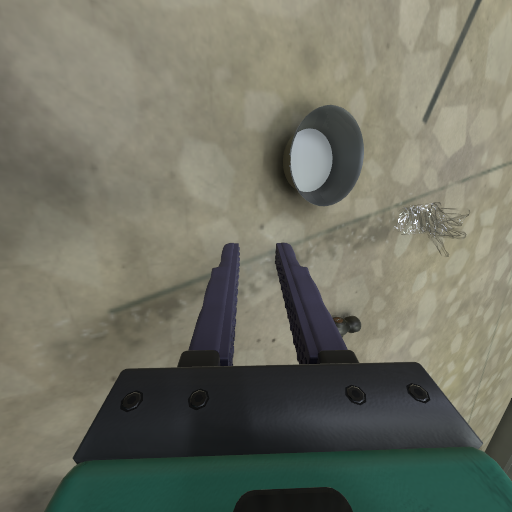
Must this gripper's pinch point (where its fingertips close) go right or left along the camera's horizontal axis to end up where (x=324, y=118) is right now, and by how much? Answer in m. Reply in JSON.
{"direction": "right", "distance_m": 0.081}

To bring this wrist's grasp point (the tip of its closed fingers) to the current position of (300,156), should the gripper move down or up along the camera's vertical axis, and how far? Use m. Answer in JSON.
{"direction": "up", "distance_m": 0.127}

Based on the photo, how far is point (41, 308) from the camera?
0.743 feet

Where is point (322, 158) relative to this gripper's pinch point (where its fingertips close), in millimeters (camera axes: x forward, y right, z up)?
(138, 90, 131)

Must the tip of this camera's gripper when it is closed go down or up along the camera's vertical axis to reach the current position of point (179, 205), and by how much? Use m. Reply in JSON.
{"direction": "up", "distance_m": 0.054}

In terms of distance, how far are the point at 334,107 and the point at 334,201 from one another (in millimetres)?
104

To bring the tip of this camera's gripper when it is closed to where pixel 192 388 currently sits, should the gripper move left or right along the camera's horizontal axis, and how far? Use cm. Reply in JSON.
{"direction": "left", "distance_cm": 1.6}

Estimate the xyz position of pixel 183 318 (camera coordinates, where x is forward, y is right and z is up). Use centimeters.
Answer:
(29.3, -9.5, -8.2)

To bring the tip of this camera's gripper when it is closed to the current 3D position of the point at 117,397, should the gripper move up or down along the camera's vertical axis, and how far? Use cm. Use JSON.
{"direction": "down", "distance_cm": 3.5}

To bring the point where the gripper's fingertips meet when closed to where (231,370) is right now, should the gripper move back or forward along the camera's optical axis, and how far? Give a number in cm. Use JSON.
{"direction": "back", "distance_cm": 11.0}

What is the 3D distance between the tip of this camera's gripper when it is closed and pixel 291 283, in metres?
0.06

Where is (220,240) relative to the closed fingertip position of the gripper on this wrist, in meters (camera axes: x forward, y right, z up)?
(0.114, -0.046, 0.017)

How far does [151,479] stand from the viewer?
3.9 centimetres

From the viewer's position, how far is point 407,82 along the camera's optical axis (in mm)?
328

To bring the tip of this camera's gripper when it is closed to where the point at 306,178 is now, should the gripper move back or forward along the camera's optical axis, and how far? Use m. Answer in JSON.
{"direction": "forward", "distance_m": 0.137}

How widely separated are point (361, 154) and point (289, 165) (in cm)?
10.4

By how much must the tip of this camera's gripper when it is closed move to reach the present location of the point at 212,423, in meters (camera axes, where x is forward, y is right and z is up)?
(-0.121, -0.010, -0.038)

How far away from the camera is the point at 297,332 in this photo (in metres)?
0.09

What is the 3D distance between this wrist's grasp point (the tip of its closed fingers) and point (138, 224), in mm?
149

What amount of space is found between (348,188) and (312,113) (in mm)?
103
